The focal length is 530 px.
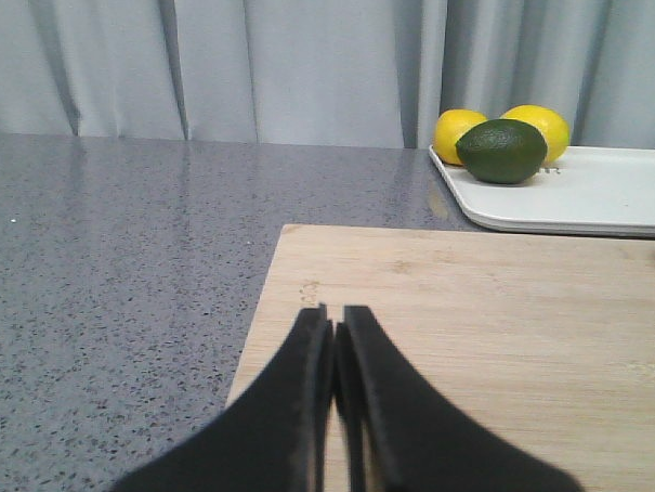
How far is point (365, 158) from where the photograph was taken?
62.7 cm

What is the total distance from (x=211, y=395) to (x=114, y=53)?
0.53 metres

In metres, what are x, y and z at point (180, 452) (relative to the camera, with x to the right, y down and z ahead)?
(-0.018, 0.025, 0.066)

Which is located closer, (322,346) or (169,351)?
(322,346)

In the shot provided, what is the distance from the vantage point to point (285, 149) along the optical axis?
65.9 centimetres

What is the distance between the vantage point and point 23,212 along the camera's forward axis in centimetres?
43.7

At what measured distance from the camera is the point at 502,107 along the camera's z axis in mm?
708

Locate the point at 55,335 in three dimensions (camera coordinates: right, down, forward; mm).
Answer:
(-140, 46, 281)

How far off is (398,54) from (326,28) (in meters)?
0.10

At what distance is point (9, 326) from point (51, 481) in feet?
0.40

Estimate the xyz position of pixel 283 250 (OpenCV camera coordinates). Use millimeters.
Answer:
(-29, 3, 345)

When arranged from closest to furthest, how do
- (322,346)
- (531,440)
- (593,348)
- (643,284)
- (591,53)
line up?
(322,346), (531,440), (593,348), (643,284), (591,53)

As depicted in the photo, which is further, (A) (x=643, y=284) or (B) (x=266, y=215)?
(B) (x=266, y=215)

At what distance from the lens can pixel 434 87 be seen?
0.66 metres

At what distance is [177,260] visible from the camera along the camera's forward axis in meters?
0.36

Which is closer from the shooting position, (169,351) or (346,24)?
(169,351)

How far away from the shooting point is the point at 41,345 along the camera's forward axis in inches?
10.78

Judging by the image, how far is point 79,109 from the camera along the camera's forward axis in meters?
0.66

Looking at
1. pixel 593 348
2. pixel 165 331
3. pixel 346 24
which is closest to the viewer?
pixel 593 348

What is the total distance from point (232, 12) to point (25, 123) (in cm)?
29.8

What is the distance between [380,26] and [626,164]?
0.34 m

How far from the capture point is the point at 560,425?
0.21 metres

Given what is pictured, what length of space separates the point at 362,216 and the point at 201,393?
0.809 feet
